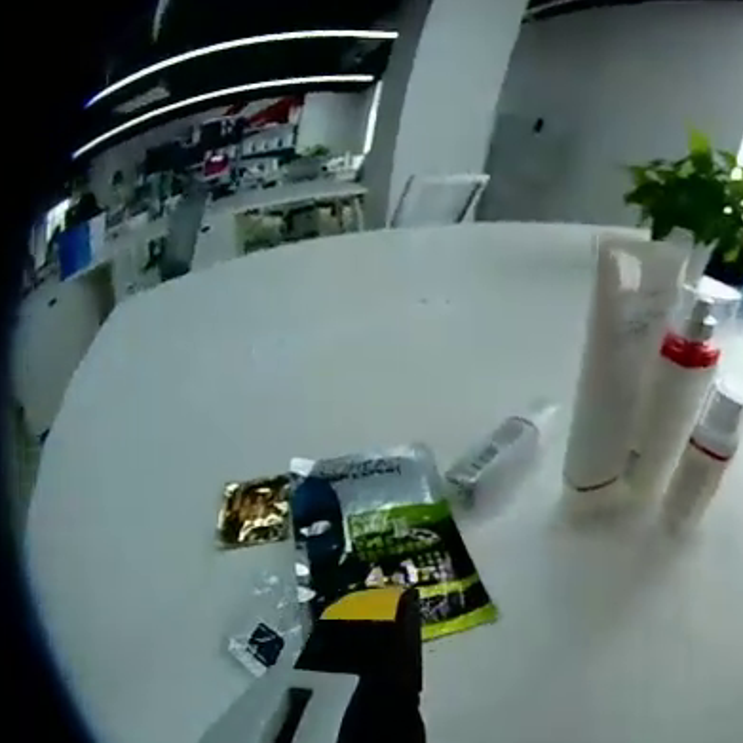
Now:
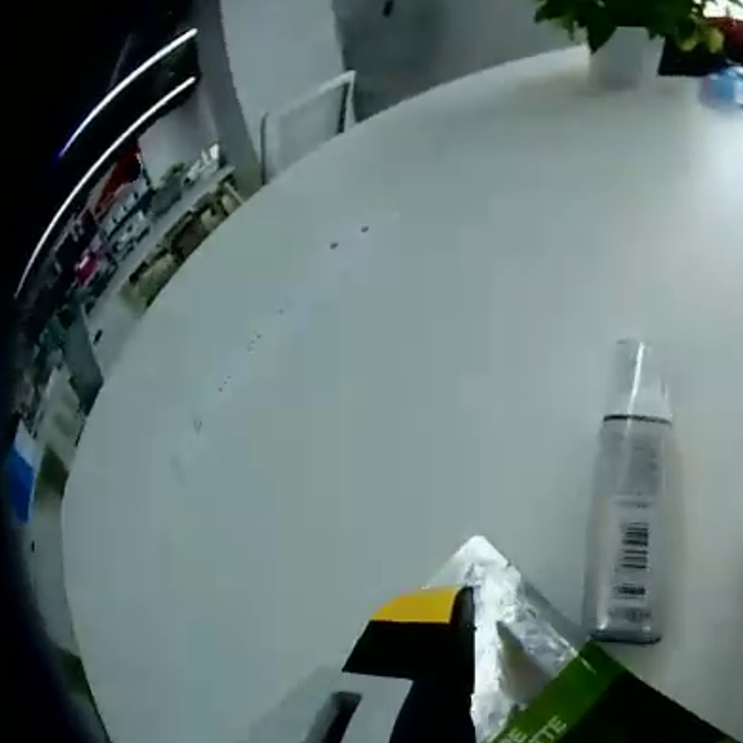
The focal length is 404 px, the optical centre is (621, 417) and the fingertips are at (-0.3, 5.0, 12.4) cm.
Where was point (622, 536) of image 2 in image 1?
[485, 448]
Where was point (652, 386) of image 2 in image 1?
[542, 415]
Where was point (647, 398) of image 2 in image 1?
[535, 417]
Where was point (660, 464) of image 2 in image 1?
[520, 436]
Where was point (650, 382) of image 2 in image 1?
[543, 414]
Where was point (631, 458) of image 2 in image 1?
[510, 429]
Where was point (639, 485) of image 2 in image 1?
[505, 437]
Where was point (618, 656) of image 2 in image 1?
[451, 508]
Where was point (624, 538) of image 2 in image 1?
[485, 449]
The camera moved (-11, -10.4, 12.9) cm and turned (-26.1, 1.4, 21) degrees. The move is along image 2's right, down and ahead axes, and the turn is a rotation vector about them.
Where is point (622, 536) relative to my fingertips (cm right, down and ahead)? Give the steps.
Match in image 1: (485, 448)
Lens distortion: small
Without the rotation = (485, 448) rotated by (26.1, -1.4, -21) degrees = (454, 314)
Shift in y = 314 − 536 = -222 px
Pixels from centre = 314 − 417 = -103 px
Depth = (focal length × move down − pixels from centre × move ahead) ÷ shift = (404 × (-10.4) − (-103) × 12.9) ÷ (-222) = (-4201.6 − (-1328.7)) ÷ (-222) = -2872.9 ÷ (-222) = 12.9 cm
Right of the camera ≈ 0.0 cm
Down from the camera ≈ 4.0 cm
Offset = (right, down, depth) − fingertips = (0.0, 4.0, 12.9) − (-0.3, 5.0, 12.4) = (0.3, -1.0, 0.5) cm
Between the fingers? maybe
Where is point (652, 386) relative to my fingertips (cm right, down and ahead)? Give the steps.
Match in image 1: (542, 415)
Lens distortion: small
Without the rotation = (542, 415) rotated by (26.1, -1.4, -21) degrees = (493, 256)
Shift in x = 493 − 652 = -159 px
Pixels from centre = 493 − 621 = -128 px
Depth = (focal length × move right − pixels from centre × move ahead) ÷ shift = (404 × (-11) − (-128) × 12.9) ÷ (-159) = (-4444 − (-1651.2)) ÷ (-159) = -2792.8 ÷ (-159) = 17.6 cm
Right of the camera = (x − centre x) × depth ÷ focal length = (652 − 621) × 17.6 ÷ 404 = 1.4 cm
Down from the camera = (y − centre y) × depth ÷ focal length = (386 − 417) × 17.6 ÷ 404 = -1.4 cm
Offset = (right, down, depth) − fingertips = (1.4, -1.4, 17.6) − (-0.3, 5.0, 12.4) = (1.7, -6.4, 5.2) cm
Between the fingers? no
